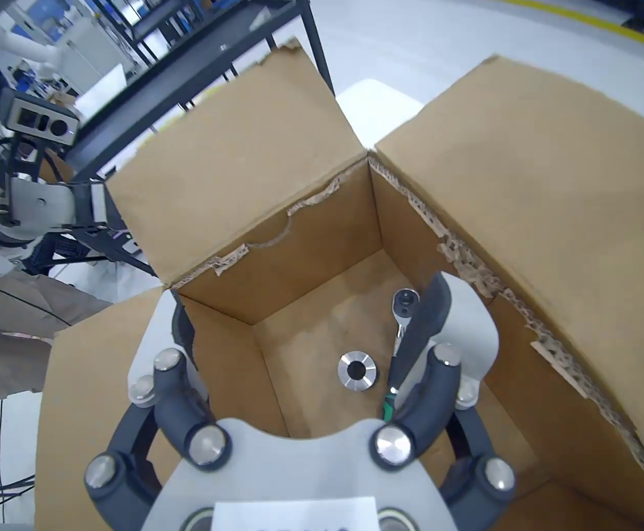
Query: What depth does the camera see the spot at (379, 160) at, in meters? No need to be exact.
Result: roughly 0.21 m
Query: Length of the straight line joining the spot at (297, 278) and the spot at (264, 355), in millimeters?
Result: roughly 114 mm
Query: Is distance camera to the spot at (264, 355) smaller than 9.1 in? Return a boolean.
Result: false
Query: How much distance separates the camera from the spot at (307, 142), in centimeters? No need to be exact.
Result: roughly 23 cm
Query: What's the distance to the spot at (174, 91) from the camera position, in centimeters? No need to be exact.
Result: roughly 50 cm
